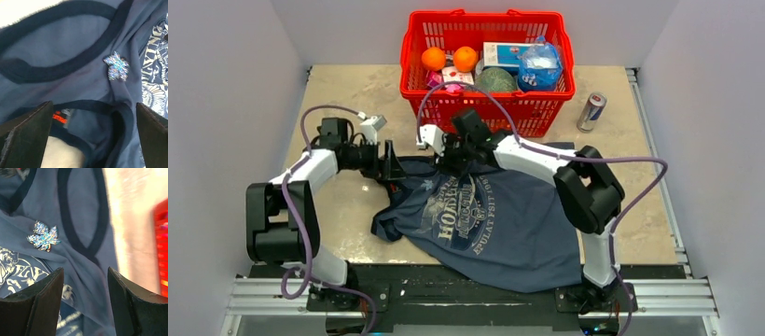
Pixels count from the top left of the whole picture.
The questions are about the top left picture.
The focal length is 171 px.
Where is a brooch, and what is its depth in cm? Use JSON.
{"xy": [117, 66], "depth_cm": 22.8}
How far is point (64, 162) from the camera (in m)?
0.208
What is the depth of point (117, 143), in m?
0.209
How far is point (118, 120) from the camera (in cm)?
21.2
